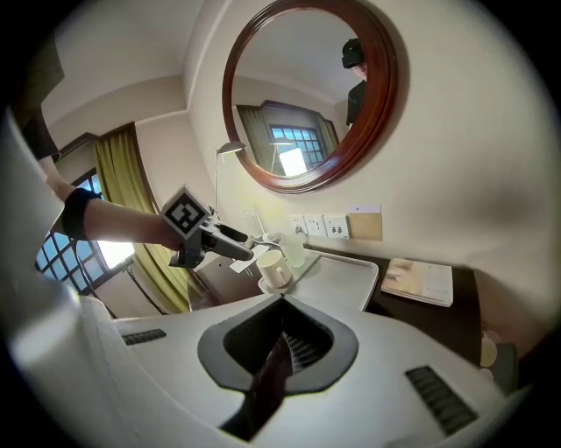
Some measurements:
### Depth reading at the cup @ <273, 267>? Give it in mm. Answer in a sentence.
The cup @ <273, 267> appears at a camera distance of 355 millimeters.

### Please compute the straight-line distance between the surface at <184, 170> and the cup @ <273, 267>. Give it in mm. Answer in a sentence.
distance from the surface at <184, 170> to the cup @ <273, 267> is roughly 1372 millimeters

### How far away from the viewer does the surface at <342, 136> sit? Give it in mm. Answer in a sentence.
The estimated depth of the surface at <342, 136> from the camera is 286 millimeters.

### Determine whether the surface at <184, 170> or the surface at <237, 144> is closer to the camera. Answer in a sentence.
Of the surface at <184, 170> and the surface at <237, 144>, the lower depth value goes to the surface at <237, 144>.

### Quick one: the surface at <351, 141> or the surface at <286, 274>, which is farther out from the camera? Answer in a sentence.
Between the surface at <286, 274> and the surface at <351, 141>, the object deeper in the scene is the surface at <286, 274>.

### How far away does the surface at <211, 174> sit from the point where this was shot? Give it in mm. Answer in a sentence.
The estimated depth of the surface at <211, 174> from the camera is 1182 millimeters.

